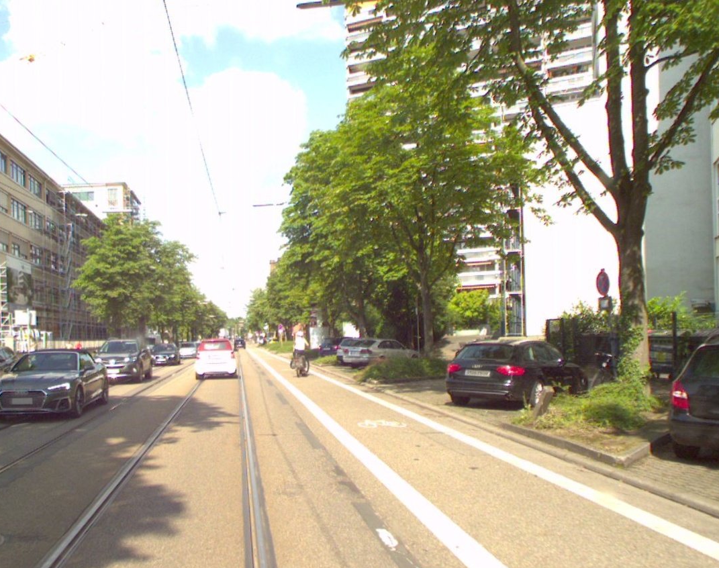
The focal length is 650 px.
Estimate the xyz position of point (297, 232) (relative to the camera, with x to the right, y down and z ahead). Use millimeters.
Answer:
(-4032, -3022, 39554)

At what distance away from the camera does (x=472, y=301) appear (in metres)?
61.0

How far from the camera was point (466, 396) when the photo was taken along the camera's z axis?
1461 centimetres

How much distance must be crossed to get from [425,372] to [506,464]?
16.5m

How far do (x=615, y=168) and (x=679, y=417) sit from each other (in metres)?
6.71

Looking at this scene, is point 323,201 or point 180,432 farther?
point 323,201

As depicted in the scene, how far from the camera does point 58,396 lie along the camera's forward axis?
11661mm

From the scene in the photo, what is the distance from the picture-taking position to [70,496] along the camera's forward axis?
583 centimetres

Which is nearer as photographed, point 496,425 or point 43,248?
point 496,425

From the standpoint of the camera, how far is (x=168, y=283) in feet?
189

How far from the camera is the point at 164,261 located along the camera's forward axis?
57518mm

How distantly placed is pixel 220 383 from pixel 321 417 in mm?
10380

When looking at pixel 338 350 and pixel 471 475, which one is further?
pixel 338 350

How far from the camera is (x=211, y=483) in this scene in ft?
21.6

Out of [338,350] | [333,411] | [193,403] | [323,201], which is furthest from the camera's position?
[338,350]

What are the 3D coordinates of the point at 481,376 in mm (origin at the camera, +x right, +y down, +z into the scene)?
(2248, 1838, 13537)

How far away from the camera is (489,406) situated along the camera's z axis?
1441 cm

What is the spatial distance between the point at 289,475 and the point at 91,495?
2155 millimetres

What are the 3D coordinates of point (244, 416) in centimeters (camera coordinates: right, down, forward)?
(-234, 259, 1257)

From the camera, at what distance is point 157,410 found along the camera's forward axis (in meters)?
13.3

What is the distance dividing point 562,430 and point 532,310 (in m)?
23.5

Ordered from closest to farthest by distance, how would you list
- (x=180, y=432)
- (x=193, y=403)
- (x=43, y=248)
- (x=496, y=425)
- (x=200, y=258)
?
(x=180, y=432), (x=496, y=425), (x=193, y=403), (x=200, y=258), (x=43, y=248)

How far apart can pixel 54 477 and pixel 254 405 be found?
7655mm
